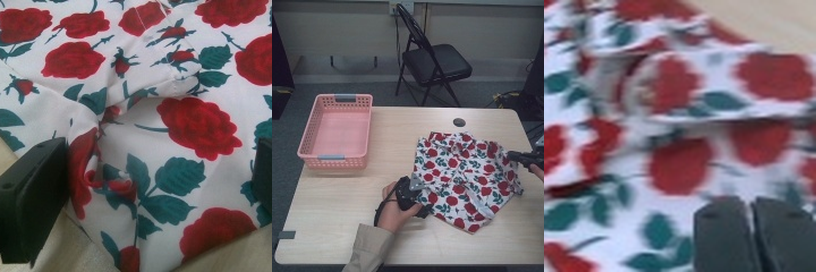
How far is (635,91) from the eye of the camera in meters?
0.292

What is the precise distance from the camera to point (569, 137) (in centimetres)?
26.9

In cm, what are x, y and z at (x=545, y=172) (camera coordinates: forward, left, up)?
(25.8, 5.8, -1.6)

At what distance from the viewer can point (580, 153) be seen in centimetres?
26.0

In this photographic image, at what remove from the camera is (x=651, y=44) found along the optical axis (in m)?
0.296

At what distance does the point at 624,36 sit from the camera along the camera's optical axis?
0.308 m

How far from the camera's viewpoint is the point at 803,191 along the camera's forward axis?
24.5cm

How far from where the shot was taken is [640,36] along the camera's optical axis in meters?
0.304

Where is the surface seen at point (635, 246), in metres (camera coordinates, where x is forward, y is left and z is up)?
(0.236, 0.018, -0.045)

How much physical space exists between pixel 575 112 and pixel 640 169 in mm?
45

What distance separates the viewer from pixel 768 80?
275 mm

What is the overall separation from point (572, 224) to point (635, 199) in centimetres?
2.8

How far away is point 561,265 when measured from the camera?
9.07 inches

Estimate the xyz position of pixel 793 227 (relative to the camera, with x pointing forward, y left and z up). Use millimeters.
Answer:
(100, -19, -16)
